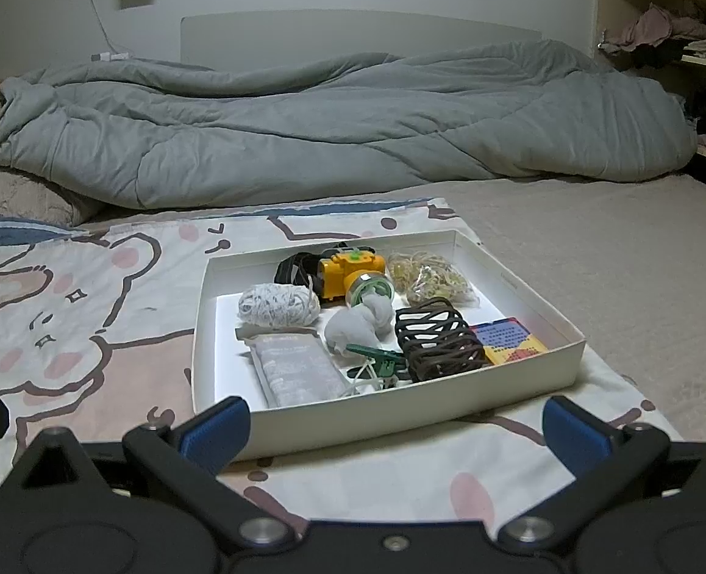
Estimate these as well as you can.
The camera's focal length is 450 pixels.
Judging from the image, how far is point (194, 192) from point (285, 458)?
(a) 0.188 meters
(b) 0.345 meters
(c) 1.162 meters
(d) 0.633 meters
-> (d)
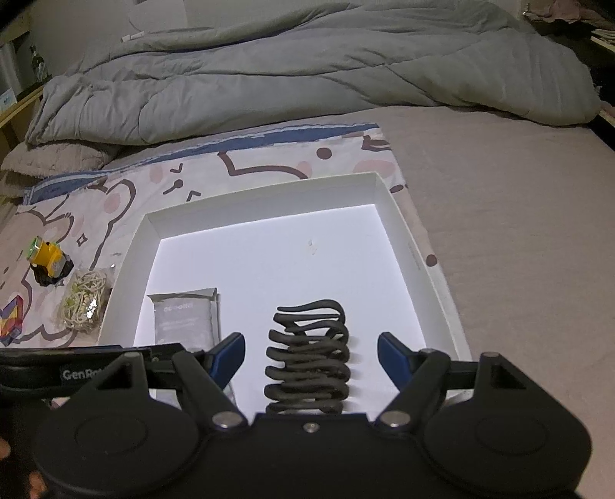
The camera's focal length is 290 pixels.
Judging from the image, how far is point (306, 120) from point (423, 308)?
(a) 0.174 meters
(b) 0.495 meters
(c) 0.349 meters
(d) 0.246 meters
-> (b)
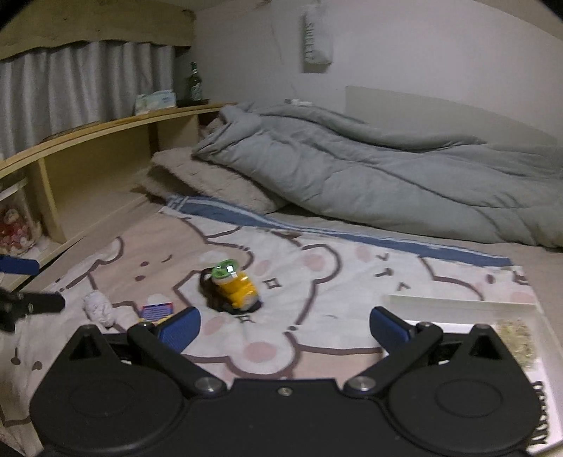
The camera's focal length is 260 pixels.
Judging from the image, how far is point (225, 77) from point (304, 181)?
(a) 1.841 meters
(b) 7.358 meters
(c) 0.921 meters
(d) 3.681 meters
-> (c)
